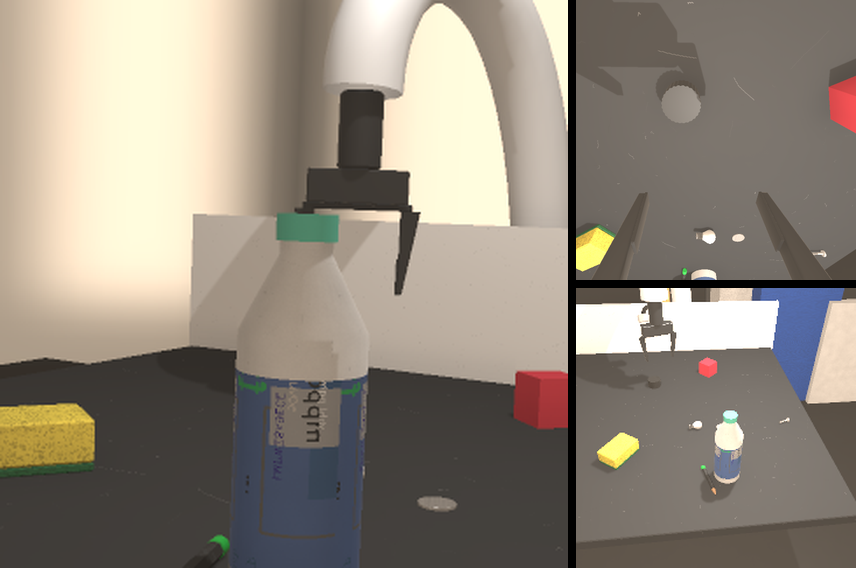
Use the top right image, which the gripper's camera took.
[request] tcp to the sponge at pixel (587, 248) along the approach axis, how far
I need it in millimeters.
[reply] 80
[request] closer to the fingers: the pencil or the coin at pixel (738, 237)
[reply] coin
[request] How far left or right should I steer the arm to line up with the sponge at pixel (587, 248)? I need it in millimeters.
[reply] left 190
